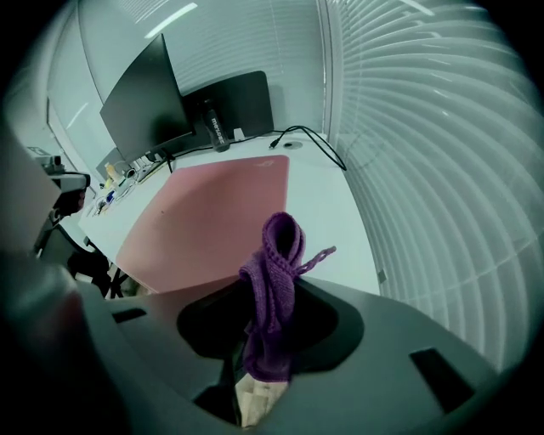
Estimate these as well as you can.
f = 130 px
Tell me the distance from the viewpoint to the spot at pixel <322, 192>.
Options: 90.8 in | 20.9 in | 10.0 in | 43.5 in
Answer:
10.0 in
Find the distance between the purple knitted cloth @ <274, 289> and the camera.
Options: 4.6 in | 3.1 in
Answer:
3.1 in
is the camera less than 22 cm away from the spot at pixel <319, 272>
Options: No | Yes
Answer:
Yes
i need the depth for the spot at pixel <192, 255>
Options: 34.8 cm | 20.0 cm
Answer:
20.0 cm
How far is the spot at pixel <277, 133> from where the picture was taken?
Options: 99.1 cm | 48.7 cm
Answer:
48.7 cm
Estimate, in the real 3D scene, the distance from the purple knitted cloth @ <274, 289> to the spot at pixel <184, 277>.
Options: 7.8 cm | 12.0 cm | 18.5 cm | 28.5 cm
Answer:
18.5 cm
